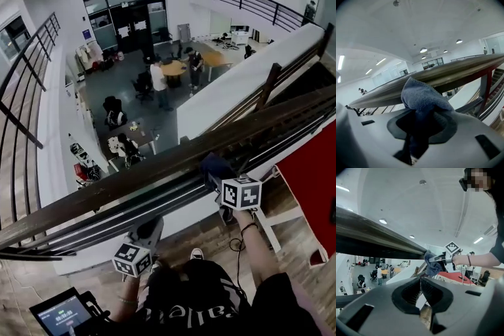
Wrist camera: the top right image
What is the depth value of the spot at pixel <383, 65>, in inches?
193.6
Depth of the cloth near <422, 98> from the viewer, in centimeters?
9.2
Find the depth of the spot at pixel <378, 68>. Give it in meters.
4.954
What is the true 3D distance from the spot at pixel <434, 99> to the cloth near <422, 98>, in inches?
1.0
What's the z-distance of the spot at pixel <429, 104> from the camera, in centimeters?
9.1
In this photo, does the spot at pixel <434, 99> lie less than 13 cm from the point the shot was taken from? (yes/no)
Yes.
